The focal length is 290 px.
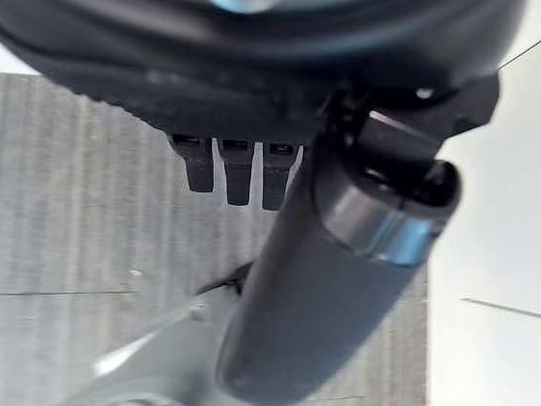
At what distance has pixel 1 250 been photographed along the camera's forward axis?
0.607 meters

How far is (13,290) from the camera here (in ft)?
1.970

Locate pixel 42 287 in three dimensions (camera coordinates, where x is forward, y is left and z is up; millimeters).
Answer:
(600, 447, -167)

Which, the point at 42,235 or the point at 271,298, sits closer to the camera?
the point at 271,298

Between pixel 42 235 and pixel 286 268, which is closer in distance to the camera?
pixel 286 268

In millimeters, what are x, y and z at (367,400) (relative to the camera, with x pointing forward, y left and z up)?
(610, -209, -428)

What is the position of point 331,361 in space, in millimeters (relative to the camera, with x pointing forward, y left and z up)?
(69, -15, -39)

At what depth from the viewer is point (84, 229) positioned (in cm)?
61.8

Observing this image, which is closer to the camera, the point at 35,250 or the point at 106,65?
the point at 106,65

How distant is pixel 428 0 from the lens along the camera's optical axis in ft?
0.140

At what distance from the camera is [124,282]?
0.610 metres

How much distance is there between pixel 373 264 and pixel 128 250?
64.6 centimetres

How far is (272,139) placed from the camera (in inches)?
3.19

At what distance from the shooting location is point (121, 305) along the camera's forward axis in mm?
606

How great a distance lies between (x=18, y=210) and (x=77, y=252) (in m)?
0.145

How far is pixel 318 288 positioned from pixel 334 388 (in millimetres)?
682

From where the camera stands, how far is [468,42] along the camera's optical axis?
0.047m

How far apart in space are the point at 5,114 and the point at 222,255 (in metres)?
0.533

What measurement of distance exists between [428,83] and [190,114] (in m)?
0.051

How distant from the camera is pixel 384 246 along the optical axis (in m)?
0.051
